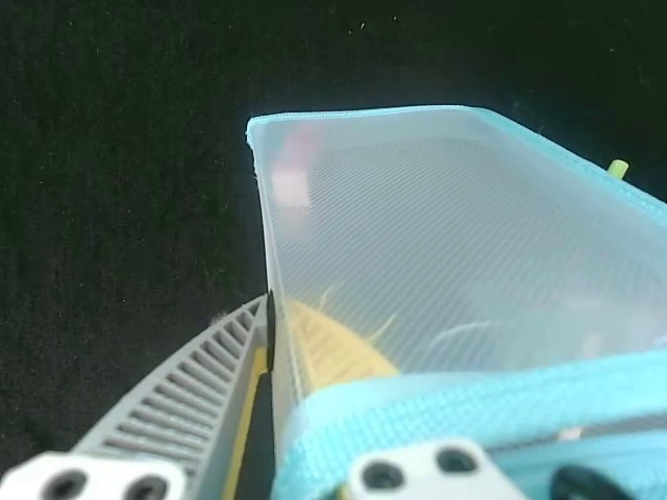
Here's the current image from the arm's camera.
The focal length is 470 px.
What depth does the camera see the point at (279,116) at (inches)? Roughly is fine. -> Looks like 9 in.
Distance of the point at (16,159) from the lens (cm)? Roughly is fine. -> Approximately 23 cm.
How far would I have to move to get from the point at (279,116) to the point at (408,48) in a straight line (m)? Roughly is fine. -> Close to 0.07 m.
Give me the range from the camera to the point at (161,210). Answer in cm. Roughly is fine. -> I'd estimate 23 cm.
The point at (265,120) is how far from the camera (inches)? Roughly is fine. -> I'd say 9 in.
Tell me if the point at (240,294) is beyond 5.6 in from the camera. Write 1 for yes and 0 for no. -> 1
